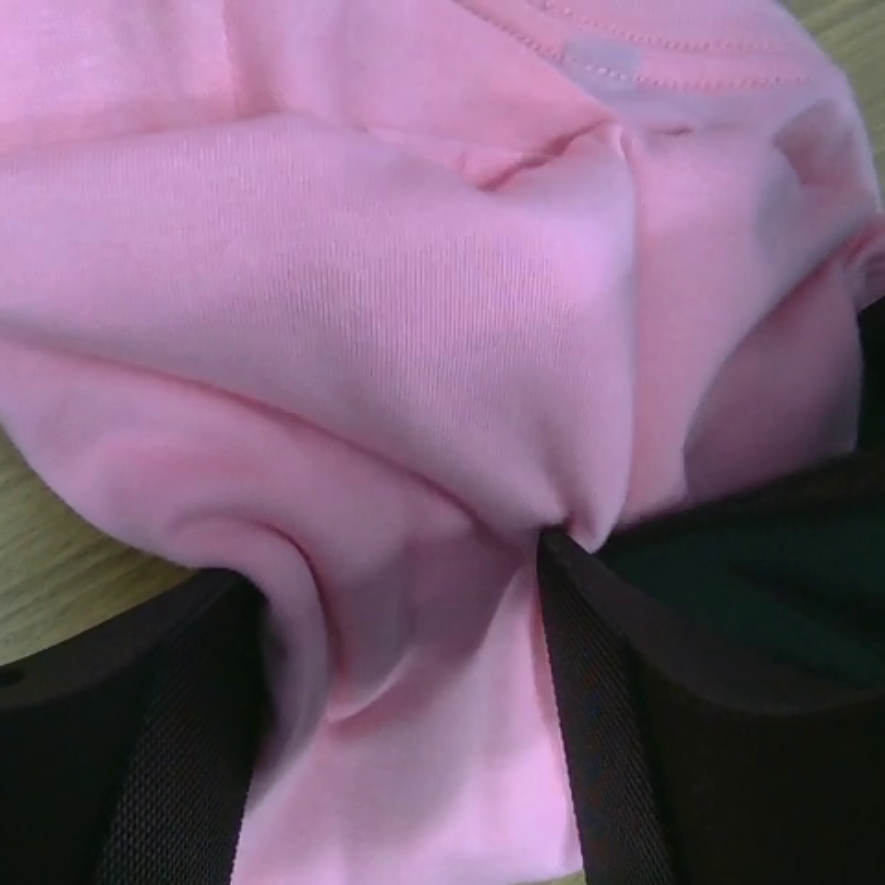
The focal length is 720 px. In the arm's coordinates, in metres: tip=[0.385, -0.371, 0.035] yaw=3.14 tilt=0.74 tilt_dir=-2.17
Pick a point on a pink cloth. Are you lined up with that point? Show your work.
Pink cloth: pixel (342, 295)
Where the gripper would land if lowered vertically: (407, 542)
Error right in the picture: about -0.017 m
Error up in the picture: about 0.051 m
Picture right, in the arm's axes = (cos(yaw), sin(yaw)) = (cos(3.14), sin(3.14)) = (-1.000, 0.002)
Picture up, in the arm's axes = (-sin(yaw), cos(yaw)) = (-0.002, -1.000)
Move = error right * picture right + error up * picture up = -0.017 * (-1.000, 0.002) + 0.051 * (-0.002, -1.000) = (0.017, -0.051) m
Target = tip + move = (0.385, -0.371) + (0.017, -0.051) = (0.402, -0.422) m
Length of the move = sqrt(0.017^2 + (-0.051)^2) = 0.054 m
Lined up (within 0.02 m)? 0.054 >= 0.02, so no
